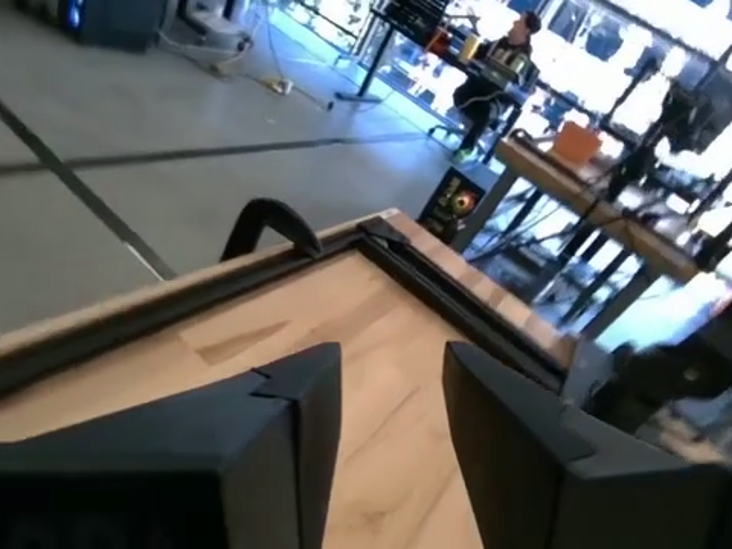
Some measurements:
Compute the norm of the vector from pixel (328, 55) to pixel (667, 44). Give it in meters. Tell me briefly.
The Euclidean distance from pixel (328, 55) to pixel (667, 44) measures 2.77 meters.
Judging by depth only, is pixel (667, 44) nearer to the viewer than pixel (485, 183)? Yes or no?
no
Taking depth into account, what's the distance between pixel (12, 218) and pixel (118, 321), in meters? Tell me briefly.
Measured in 3D, the distance from pixel (12, 218) to pixel (118, 321) is 1.57 meters.
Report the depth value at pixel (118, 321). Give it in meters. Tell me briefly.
In this image, the depth of pixel (118, 321) is roughly 0.36 meters.
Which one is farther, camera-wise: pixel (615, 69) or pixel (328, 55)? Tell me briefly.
Measured from the camera, the farther of pixel (615, 69) and pixel (328, 55) is pixel (328, 55).
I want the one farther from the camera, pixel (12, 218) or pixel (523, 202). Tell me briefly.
Between pixel (523, 202) and pixel (12, 218), the one that lies farther from the camera is pixel (523, 202).
